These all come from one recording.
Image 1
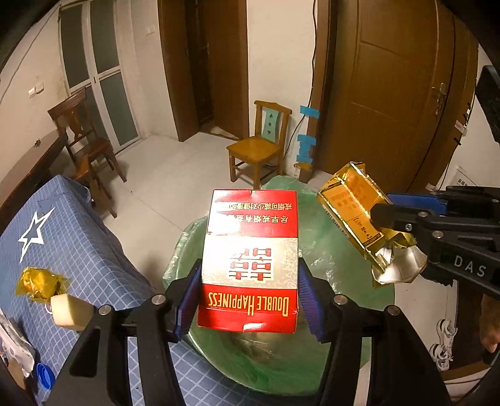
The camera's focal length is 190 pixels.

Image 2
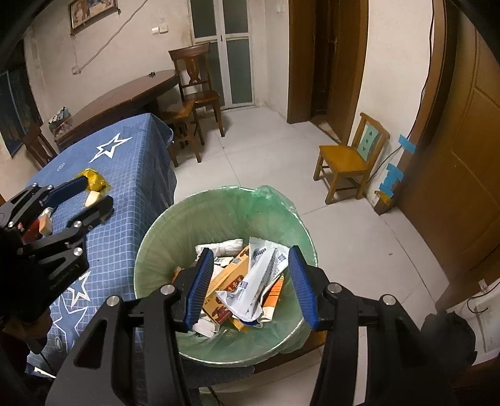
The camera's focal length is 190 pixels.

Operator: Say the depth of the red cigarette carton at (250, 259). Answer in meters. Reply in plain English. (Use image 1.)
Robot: The camera's distance to the red cigarette carton at (250, 259) comes out to 0.102 metres.
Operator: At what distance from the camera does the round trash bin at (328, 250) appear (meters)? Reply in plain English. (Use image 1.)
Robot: The distance from the camera to the round trash bin at (328, 250) is 0.266 metres.
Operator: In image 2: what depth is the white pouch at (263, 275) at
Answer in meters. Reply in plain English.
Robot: The white pouch at (263, 275) lies at roughly 0.253 metres from the camera.
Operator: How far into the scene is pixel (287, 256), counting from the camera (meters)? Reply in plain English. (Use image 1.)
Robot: The camera depth at pixel (287, 256) is 0.102 metres.
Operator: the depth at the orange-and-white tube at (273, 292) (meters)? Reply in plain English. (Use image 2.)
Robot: As far as I can tell, the orange-and-white tube at (273, 292) is 0.246 metres from the camera.
